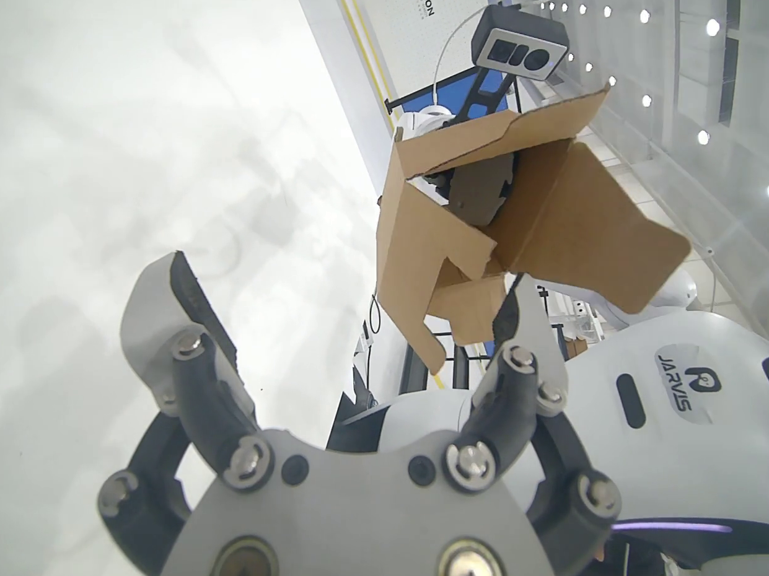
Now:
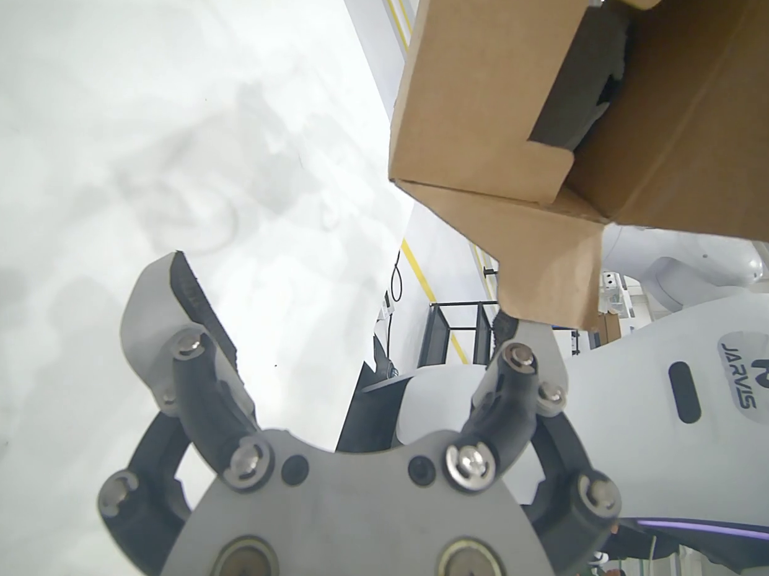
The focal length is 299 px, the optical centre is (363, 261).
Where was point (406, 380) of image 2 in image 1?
[386, 409]
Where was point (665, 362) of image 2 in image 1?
[613, 374]
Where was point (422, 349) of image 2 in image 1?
[402, 380]
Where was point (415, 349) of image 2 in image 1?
[395, 380]
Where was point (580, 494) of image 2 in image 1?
on the gripper
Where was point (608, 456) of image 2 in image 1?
hidden
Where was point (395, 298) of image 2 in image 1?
[374, 330]
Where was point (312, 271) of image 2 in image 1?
[299, 299]
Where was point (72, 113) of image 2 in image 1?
[103, 157]
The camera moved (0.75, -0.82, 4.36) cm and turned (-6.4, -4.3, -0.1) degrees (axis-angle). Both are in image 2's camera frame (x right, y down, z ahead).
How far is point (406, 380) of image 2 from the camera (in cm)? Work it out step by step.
Match in image 1: (386, 409)
Lens distortion: small
With the camera's turn undone = (386, 409) rotated by (6.4, 4.3, 0.1) degrees = (407, 371)
Disparity in y = 371 − 380 = -9 px, too small to triangulate
Depth by eye ≈ 72.0 cm
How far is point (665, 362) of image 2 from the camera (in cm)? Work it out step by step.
Match in image 1: (613, 374)
Lens distortion: too large to triangulate
Depth by eye ≈ 32.9 cm
